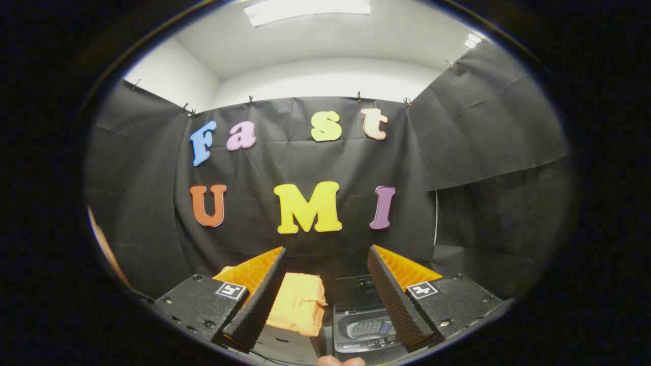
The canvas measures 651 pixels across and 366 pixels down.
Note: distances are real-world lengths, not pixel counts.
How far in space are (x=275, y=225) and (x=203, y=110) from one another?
1.554m

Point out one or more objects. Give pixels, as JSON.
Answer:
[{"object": "bright light panel", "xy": [307, 9]}, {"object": "small grey top-loading washing machine", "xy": [362, 325]}]

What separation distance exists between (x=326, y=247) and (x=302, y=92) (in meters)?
1.325

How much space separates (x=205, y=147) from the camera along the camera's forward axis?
0.868 meters

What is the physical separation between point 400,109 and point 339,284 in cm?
145.8

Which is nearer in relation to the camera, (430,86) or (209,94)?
(430,86)

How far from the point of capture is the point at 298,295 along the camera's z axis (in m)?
0.373

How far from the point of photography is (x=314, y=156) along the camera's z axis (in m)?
0.920

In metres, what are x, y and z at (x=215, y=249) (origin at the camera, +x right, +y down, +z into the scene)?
(-0.753, 0.486, 0.796)

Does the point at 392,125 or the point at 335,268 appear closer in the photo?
the point at 335,268

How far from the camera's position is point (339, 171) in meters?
0.920

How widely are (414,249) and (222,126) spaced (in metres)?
1.602

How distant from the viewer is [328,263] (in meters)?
0.846

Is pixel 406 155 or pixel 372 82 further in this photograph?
pixel 372 82

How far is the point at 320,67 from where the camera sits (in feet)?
3.963

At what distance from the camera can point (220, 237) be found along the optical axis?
0.813m

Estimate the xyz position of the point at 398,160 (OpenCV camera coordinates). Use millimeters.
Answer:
(432, -175, 966)

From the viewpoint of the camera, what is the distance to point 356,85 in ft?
3.802
